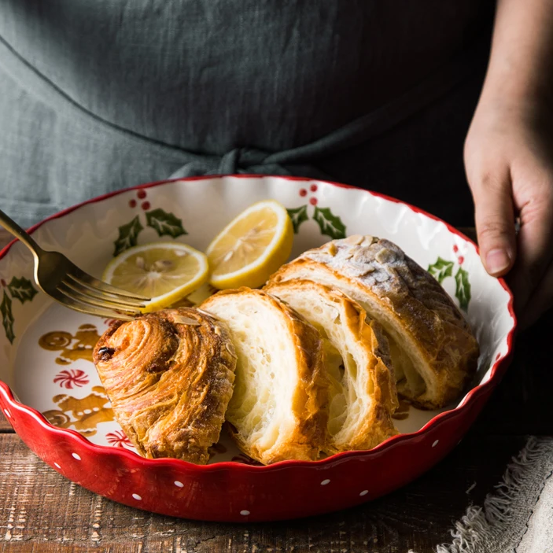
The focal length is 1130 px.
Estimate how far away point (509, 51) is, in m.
0.657
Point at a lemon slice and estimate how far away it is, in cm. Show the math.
Position in the image: (158, 272)
Edge pixels: (103, 274), (208, 270)
Apparent size = sqrt((208 - 103)**2 + (274 - 270)**2) = 105 px
Real size ~ 5.9 cm
Depth = focal length * real size / apparent size = 1130 * 5.9 / 105 = 63.5 cm
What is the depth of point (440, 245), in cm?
63.6
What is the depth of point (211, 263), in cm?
64.2
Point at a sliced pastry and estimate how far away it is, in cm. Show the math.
Position in the image: (400, 313)
Edge pixels: (329, 242), (466, 384)
Apparent size = sqrt((466 - 329)**2 + (384 - 242)**2) = 197 px
Real size ~ 9.6 cm
Depth = focal length * real size / apparent size = 1130 * 9.6 / 197 = 55.1 cm
